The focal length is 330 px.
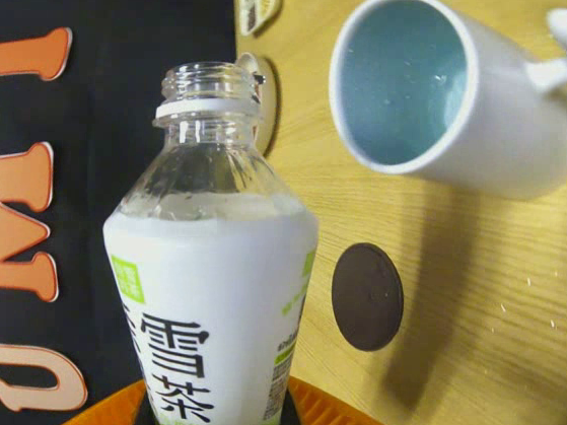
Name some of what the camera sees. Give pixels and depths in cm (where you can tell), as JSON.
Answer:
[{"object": "wooden table", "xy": [534, 310]}, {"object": "white cup", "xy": [452, 102]}, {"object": "bottle", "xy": [209, 310], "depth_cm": 7.4}, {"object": "dark round coaster", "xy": [368, 296], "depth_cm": 29.9}]

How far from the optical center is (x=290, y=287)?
8.5 centimetres

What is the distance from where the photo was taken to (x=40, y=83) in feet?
1.606

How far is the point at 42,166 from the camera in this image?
0.502 m

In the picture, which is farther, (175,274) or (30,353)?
(30,353)

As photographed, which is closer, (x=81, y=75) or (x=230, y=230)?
(x=230, y=230)

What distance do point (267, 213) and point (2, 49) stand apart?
0.816 meters

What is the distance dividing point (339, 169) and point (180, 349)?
0.296 m

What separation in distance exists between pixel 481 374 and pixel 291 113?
38.4 centimetres

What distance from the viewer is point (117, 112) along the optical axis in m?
0.548

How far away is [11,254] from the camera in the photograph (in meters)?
0.486

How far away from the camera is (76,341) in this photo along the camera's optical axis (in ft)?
1.772

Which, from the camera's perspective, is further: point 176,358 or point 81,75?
point 81,75

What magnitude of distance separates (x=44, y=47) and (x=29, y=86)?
0.372 ft

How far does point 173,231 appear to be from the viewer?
0.071m

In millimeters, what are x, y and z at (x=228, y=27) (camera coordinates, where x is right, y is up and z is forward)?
(-93, 465, 614)

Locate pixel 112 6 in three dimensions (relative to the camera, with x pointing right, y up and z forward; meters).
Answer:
(-0.335, 0.541, 0.524)

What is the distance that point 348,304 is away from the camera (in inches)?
12.78
